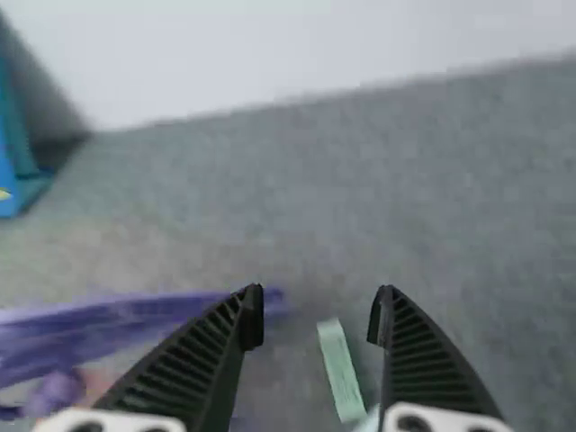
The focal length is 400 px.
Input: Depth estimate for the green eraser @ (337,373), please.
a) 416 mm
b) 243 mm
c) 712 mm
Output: b
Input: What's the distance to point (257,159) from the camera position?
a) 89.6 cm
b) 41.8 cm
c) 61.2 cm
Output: b
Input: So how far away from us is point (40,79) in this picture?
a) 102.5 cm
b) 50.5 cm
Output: b
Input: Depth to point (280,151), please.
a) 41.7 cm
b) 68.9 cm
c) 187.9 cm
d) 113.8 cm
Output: a
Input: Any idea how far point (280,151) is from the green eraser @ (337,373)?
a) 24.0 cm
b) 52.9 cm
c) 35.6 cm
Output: a
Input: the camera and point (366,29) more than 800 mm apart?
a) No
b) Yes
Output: a
